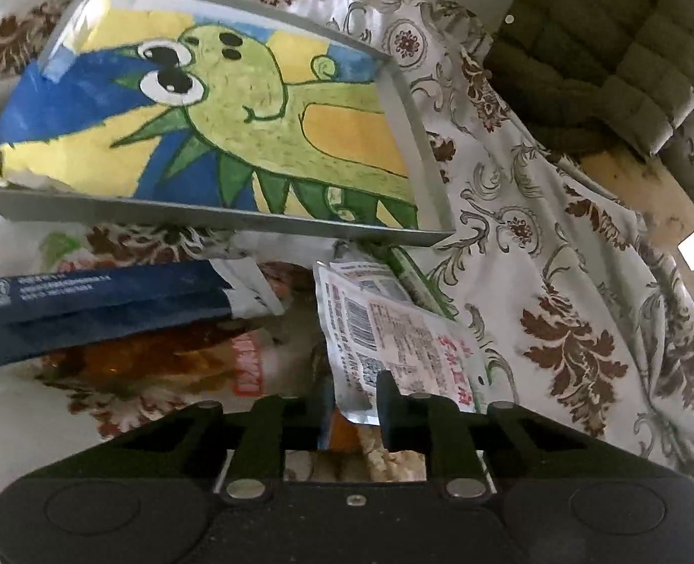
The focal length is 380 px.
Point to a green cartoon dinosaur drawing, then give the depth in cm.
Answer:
[232, 215], 22.2 cm

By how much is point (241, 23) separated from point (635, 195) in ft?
2.026

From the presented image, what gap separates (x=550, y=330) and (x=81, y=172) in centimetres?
41.6

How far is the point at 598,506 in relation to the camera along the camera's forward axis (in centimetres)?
4.4

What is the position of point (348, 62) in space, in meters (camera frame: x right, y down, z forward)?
(0.000, -0.261, 0.393)

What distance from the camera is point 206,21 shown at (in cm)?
29.7

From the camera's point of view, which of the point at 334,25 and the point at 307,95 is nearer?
the point at 307,95

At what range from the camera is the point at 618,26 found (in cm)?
41.9

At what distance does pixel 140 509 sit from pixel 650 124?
0.694 meters

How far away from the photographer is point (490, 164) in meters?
0.483

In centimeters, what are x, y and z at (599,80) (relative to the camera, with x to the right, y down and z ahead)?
(45.1, -36.9, 49.2)

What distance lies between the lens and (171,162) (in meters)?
0.239

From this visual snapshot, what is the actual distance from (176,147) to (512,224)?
42.0 cm

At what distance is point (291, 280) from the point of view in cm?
25.0

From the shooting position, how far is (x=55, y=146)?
181 mm

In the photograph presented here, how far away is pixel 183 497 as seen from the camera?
53 mm

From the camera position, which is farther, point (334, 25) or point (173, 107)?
point (334, 25)

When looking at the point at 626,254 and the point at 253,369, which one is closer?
the point at 253,369
